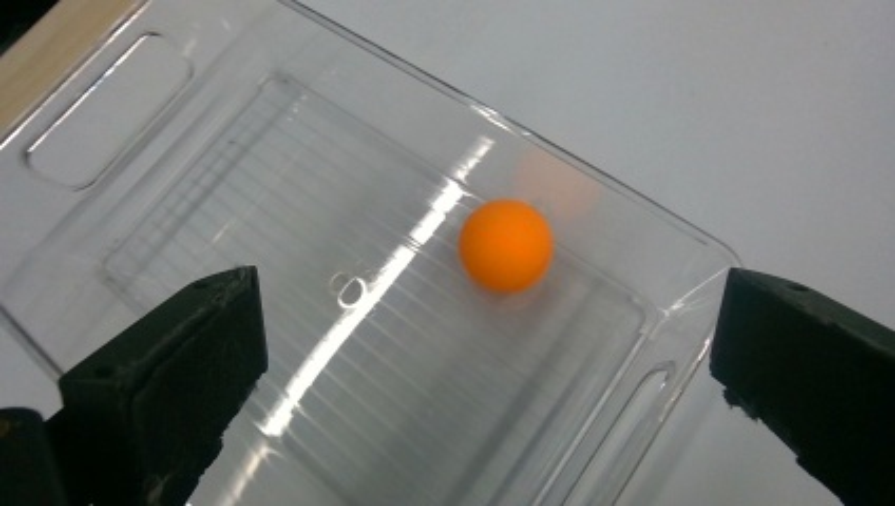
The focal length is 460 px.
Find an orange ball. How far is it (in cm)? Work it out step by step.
Pixel: (505, 235)
Opposite edges: (459, 246), (551, 246)
Apparent size = 551 - 459 = 92 px
True size ~ 3.9 cm
Distance from the camera = focal length * true size / apparent size = 460 * 3.9 / 92 = 19.5 cm
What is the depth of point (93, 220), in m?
0.265
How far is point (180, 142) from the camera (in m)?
0.273
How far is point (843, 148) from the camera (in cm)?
22.3
